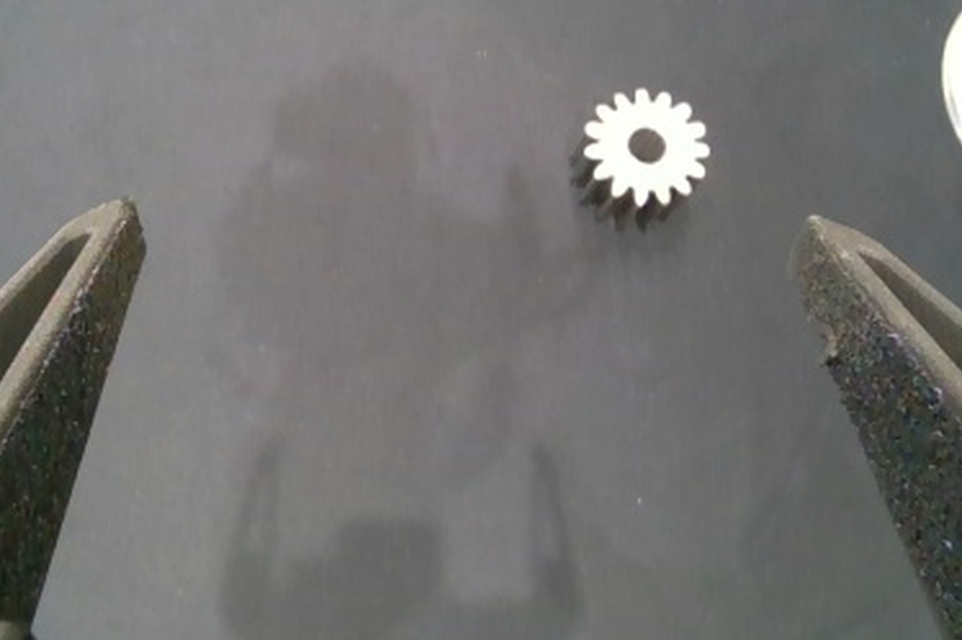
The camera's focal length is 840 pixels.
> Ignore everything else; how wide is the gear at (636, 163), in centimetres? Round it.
It's about 6 centimetres across.
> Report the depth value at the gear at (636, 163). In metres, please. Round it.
The gear at (636, 163) sits about 0.33 metres away.
